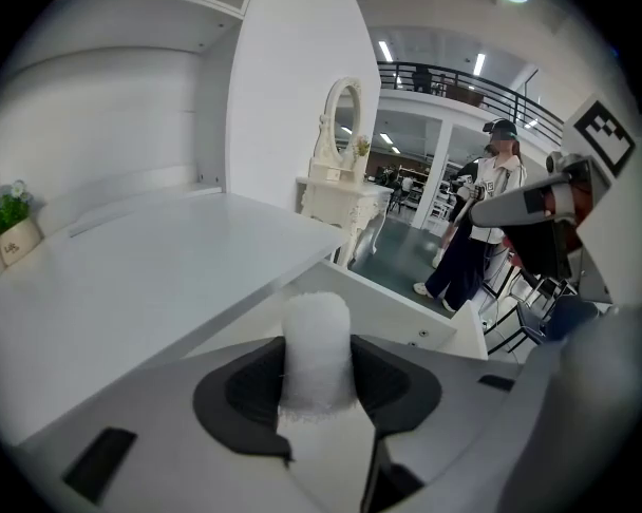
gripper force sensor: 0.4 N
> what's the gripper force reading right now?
0.4 N
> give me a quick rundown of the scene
The gripper is at a white desk with an open drawer, with a fuzzy white object between its fingers. Behind it are a white vanity, someone wearing a headset and part of another robot arm. Further back is a large indoor space with an upper level behind a railing.
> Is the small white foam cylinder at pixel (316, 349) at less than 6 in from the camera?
yes
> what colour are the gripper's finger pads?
The finger pads are black.
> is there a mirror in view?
Yes, an oval one.
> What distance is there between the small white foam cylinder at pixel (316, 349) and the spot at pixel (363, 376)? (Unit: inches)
1.2 in
